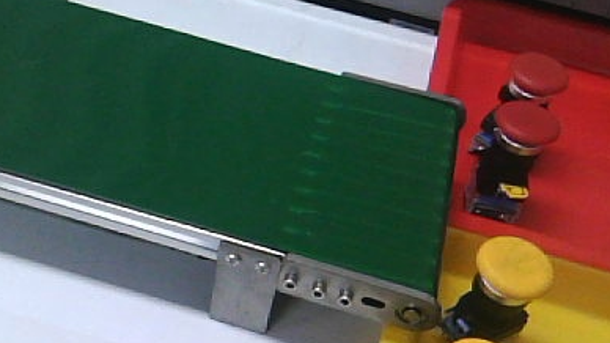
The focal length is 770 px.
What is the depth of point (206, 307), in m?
0.44
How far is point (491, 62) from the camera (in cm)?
62.0
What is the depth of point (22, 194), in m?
0.40
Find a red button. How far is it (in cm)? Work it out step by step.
Position in the image: (522, 121)
Edges: (496, 124), (558, 124)
Size in pixels = 558 - 496 = 62 px
Physical size ≈ 3.6 cm
Distance = focal length · physical size / size in pixels = 770 · 3.6 / 62 = 44.7 cm
